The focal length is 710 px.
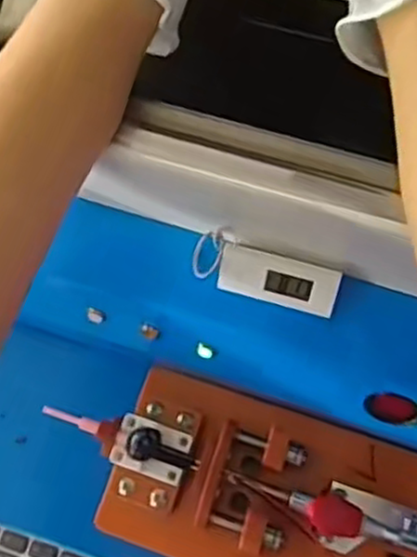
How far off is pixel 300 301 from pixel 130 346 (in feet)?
0.31

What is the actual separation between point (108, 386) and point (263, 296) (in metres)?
0.12

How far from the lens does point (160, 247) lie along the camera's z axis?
1.169 feet

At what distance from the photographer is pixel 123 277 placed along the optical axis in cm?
36.4

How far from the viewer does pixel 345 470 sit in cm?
38.4

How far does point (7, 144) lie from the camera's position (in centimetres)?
26.0

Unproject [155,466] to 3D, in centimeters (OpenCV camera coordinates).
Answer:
(-2.6, 9.3, 36.6)

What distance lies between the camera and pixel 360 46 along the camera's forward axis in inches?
11.77

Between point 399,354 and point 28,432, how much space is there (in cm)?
21.5

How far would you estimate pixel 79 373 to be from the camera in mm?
410

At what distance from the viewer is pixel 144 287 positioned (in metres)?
0.36

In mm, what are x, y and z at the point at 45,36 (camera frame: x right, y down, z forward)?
(-63, -92, 264)

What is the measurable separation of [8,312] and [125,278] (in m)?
0.09

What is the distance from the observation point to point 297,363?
0.35 meters

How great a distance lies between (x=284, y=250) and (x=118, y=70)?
0.12 meters

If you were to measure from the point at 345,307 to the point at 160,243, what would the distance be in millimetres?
96

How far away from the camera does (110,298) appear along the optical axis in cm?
36.8

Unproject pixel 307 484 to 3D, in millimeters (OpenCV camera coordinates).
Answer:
(51, 105, 377)
